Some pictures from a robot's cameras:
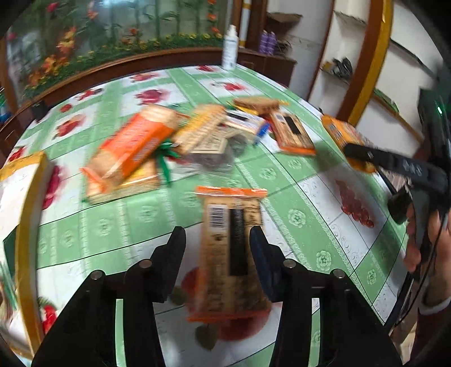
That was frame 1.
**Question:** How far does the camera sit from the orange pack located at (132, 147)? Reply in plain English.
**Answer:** The camera is 6.1 inches from the orange pack located at (132, 147).

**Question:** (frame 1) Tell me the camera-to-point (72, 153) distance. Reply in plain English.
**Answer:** Looks like 8.4 inches.

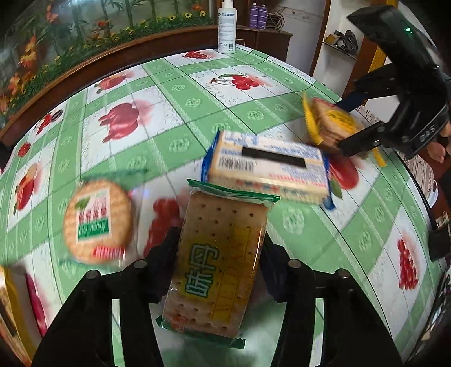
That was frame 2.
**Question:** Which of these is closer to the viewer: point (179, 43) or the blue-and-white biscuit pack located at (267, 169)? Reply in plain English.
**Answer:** Going with the blue-and-white biscuit pack located at (267, 169).

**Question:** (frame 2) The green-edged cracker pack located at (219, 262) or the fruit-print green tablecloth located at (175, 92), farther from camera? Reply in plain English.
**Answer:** The fruit-print green tablecloth lies farther out.

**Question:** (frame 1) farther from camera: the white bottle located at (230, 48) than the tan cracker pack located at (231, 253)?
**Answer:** yes

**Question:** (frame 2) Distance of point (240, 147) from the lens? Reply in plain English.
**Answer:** About 5.8 inches.

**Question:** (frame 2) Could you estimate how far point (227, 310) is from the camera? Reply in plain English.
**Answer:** I'd say 3.1 inches.

